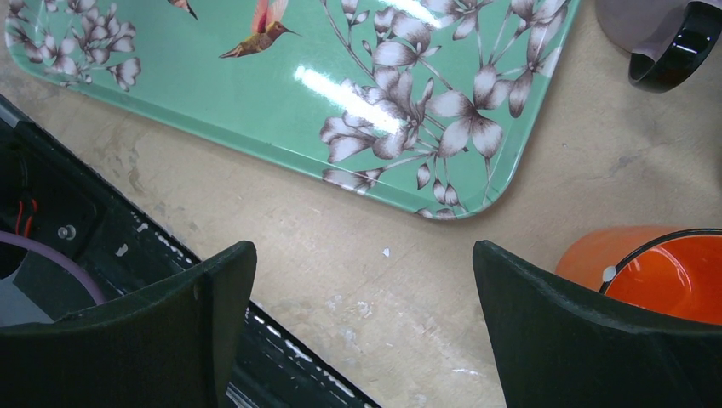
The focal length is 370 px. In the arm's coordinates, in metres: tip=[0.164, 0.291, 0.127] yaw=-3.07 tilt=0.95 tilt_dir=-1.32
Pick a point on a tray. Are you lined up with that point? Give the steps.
Tray: at (384, 98)
Going straight down, the gripper lands at: (407, 235)
Gap right in the picture ≈ -0.015 m
Gap up in the picture ≈ 0.097 m
Picture right, in the arm's axes = (cos(yaw), sin(yaw)) = (cos(-3.07), sin(-3.07)) = (-0.997, -0.072)
Picture up, in the arm's axes = (-sin(yaw), cos(yaw)) = (0.072, -0.997)
Move = gap right × picture right + gap up × picture up = -0.015 × (-0.997, -0.072) + 0.097 × (0.072, -0.997) = (0.022, -0.096) m
Goal = tip + move = (0.164, 0.291) + (0.022, -0.096) = (0.186, 0.195) m
Length of the move = √(0.022² + (-0.096)²) = 0.098 m
Lined up (within 0.02 m)? 0.098 ≥ 0.02, so no
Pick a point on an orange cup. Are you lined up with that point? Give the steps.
Orange cup: at (650, 265)
Going straight down, the gripper lands at: (407, 235)
Gap right in the picture ≈ 0.151 m
Gap up in the picture ≈ -0.018 m
Picture right, in the arm's axes = (cos(yaw), sin(yaw)) = (cos(-3.07), sin(-3.07)) = (-0.997, -0.072)
Picture up, in the arm's axes = (-sin(yaw), cos(yaw)) = (0.072, -0.997)
Move = gap right × picture right + gap up × picture up = 0.151 × (-0.997, -0.072) + (-0.018) × (0.072, -0.997) = (-0.152, 0.007) m
Goal = tip + move = (0.164, 0.291) + (-0.152, 0.007) = (0.012, 0.298) m
Length of the move = √((-0.152)² + 0.007²) = 0.152 m
Lined up (within 0.02 m)? 0.152 ≥ 0.02, so no
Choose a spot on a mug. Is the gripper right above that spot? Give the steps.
Mug: at (662, 51)
Going straight down, the gripper lands at: (407, 235)
Gap right in the picture ≈ 0.130 m
Gap up in the picture ≈ 0.088 m
Picture right, in the arm's axes = (cos(yaw), sin(yaw)) = (cos(-3.07), sin(-3.07)) = (-0.997, -0.072)
Picture up, in the arm's axes = (-sin(yaw), cos(yaw)) = (0.072, -0.997)
Move = gap right × picture right + gap up × picture up = 0.130 × (-0.997, -0.072) + 0.088 × (0.072, -0.997) = (-0.123, -0.097) m
Goal = tip + move = (0.164, 0.291) + (-0.123, -0.097) = (0.041, 0.194) m
Length of the move = √((-0.123)² + (-0.097)²) = 0.157 m
Lined up (within 0.02 m)? 0.157 ≥ 0.02, so no
